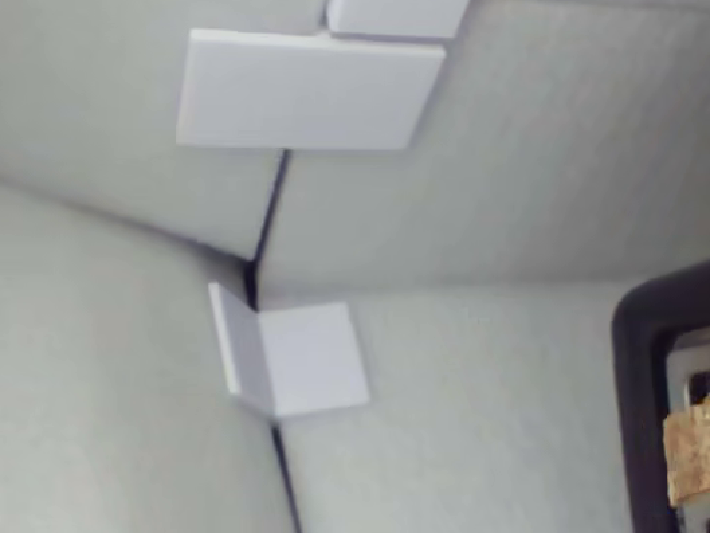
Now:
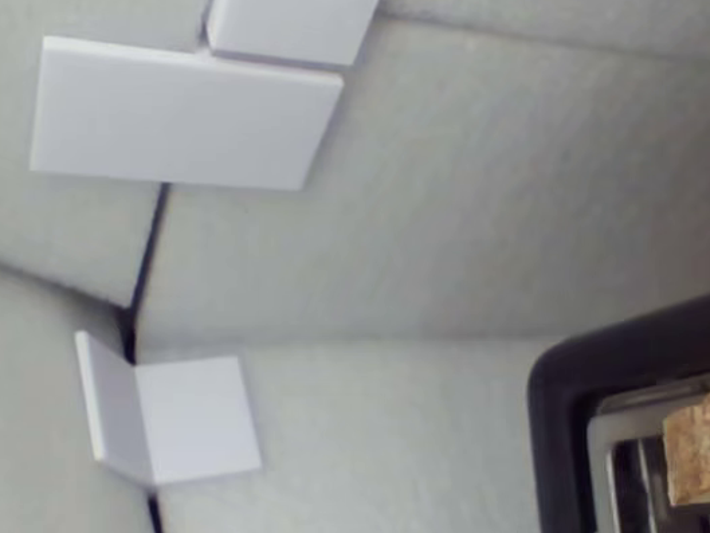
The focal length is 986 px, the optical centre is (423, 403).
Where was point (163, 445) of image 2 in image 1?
[284, 382]
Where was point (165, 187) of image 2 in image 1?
[286, 153]
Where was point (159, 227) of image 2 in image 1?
[280, 188]
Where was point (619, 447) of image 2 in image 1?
[695, 379]
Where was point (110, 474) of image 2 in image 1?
[241, 408]
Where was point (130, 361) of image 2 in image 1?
[254, 308]
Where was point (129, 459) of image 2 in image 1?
[257, 395]
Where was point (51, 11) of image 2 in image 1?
[196, 7]
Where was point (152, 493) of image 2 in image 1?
[275, 424]
